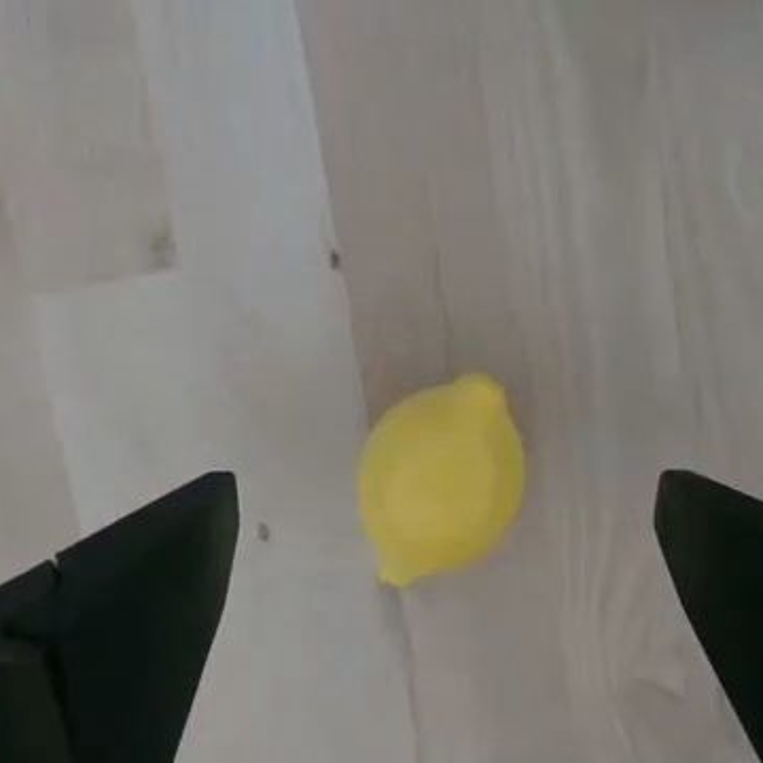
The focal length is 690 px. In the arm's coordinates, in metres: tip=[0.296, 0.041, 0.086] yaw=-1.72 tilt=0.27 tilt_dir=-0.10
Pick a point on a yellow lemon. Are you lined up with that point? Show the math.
Yellow lemon: at (439, 463)
Spot straight below the gripper: (438, 450)
Gap right in the picture ≈ 0.000 m
Gap up in the picture ≈ -0.003 m
Picture right, in the arm's axes = (cos(yaw), sin(yaw)) = (cos(-1.72), sin(-1.72)) = (-0.149, -0.989)
Picture up, in the arm's axes = (-sin(yaw), cos(yaw)) = (0.989, -0.149)
Move = gap right · picture right + gap up · picture up = 0.000 · (-0.149, -0.989) + (-0.003) · (0.989, -0.149) = (-0.003, 0.000) m
Target = tip + move = (0.296, 0.041) + (-0.003, 0.000) = (0.293, 0.041) m
Length of the move = √((-0.003)² + 0.000²) = 0.003 m
Lined up (within 0.02 m)? 0.003 < 0.02, so yes
